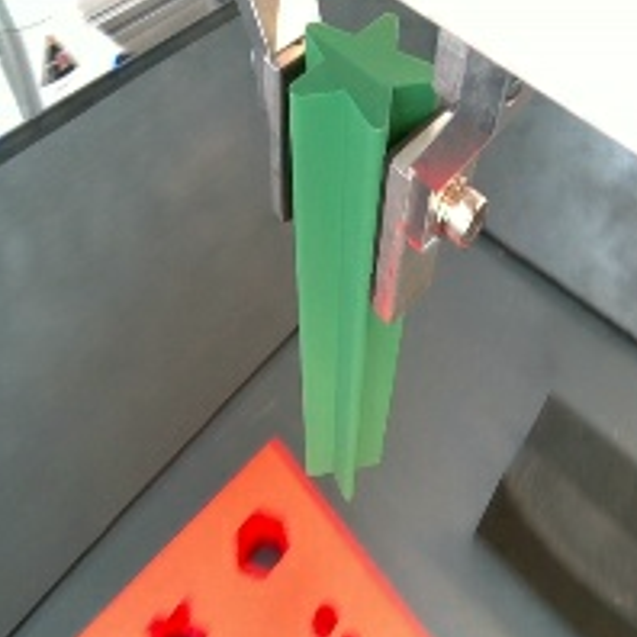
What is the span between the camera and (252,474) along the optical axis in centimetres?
36.0

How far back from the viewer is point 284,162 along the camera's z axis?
137 millimetres

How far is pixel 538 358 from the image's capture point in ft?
1.554

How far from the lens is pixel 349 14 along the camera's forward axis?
552 mm

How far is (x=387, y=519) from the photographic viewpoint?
39.6 centimetres

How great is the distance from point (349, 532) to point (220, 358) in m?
0.155

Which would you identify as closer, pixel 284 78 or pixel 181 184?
pixel 284 78

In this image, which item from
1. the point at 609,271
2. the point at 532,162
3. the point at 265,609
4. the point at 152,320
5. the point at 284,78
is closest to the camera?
the point at 284,78

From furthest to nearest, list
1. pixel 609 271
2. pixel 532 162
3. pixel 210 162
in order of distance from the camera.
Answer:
pixel 532 162, pixel 609 271, pixel 210 162

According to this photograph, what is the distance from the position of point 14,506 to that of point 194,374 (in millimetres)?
149

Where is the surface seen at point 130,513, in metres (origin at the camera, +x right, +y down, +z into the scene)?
(-0.150, 0.117, 0.396)

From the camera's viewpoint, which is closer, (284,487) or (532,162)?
(284,487)

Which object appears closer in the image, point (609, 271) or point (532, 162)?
point (609, 271)

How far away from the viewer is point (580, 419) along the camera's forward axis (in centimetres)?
40.0

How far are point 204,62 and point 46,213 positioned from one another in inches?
6.34

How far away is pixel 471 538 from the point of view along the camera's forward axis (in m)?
0.389

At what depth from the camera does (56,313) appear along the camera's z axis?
36.7cm

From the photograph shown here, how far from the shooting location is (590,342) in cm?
48.3

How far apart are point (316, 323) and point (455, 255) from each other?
0.402 m

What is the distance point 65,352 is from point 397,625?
274mm

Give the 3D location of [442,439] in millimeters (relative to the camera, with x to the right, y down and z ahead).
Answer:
(106, 78, 432)

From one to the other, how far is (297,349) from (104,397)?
17.3cm

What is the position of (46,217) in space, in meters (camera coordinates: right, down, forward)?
(-0.197, -0.055, 0.364)
